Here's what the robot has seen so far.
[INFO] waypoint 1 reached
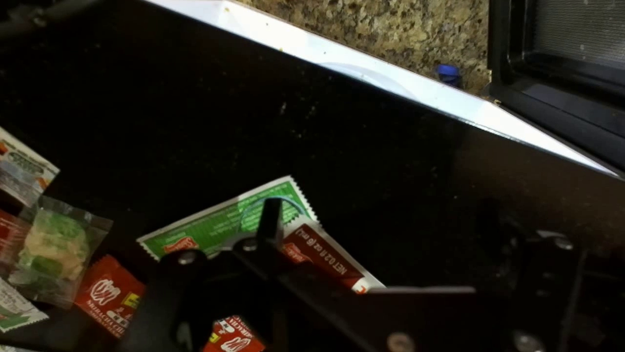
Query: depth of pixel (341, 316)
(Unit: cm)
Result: 7.9 cm
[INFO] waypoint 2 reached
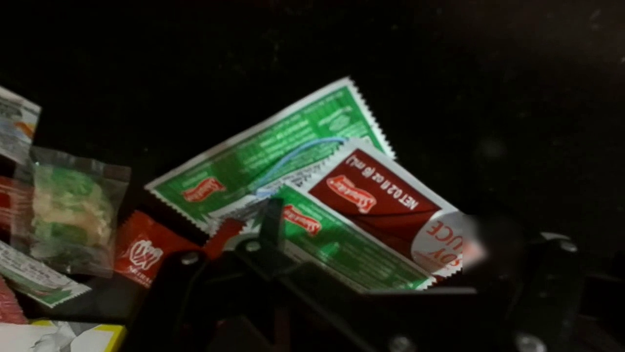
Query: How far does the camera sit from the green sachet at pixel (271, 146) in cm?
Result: 13.8 cm
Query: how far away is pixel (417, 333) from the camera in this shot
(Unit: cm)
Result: 7.3 cm
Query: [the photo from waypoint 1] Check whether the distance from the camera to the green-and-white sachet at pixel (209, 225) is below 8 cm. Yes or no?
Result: No
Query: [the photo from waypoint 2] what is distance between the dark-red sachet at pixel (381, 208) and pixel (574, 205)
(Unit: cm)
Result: 8.3 cm
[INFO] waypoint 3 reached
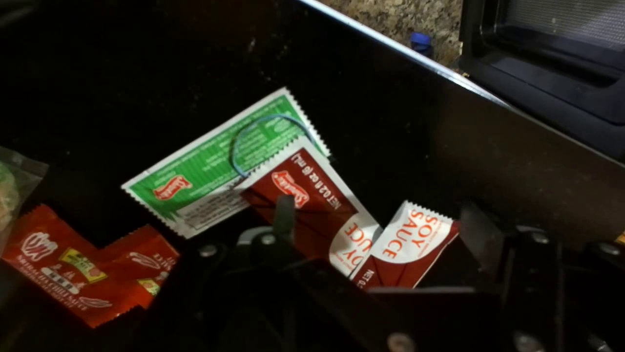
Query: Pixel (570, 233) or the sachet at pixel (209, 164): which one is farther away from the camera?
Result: Pixel (570, 233)
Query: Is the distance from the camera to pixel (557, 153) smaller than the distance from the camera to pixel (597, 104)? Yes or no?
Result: Yes
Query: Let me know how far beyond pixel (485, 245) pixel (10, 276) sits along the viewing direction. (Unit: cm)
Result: 6.1 cm
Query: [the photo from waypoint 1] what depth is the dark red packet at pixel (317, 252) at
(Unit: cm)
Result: 19.9 cm
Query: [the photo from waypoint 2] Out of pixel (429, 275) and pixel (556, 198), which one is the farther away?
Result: Pixel (429, 275)
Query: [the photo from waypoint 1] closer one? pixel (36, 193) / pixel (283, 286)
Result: Pixel (283, 286)
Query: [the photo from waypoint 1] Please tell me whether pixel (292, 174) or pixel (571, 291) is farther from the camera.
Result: Pixel (292, 174)
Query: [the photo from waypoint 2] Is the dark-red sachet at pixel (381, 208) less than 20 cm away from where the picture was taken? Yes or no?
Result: Yes
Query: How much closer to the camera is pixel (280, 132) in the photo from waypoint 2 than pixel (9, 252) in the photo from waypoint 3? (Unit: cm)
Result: 5.8 cm
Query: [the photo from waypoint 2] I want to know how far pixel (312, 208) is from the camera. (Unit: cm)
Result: 15.6 cm
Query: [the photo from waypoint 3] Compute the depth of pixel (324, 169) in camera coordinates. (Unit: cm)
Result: 17.9 cm
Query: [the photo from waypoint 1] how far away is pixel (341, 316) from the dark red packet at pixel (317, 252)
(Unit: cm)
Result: 12.1 cm
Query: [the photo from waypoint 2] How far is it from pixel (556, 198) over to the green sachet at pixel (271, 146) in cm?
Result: 12.2 cm
